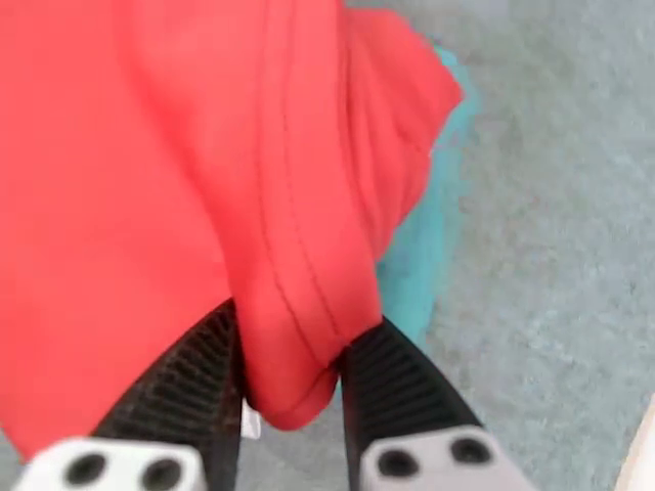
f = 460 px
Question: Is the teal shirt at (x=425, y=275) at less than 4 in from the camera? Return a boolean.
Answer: false

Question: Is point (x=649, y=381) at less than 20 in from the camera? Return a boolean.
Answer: true

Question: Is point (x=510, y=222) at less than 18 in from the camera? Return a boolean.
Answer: true

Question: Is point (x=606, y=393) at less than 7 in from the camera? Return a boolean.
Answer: false

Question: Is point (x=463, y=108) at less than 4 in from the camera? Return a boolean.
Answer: false

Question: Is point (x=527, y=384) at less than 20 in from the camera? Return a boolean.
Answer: true

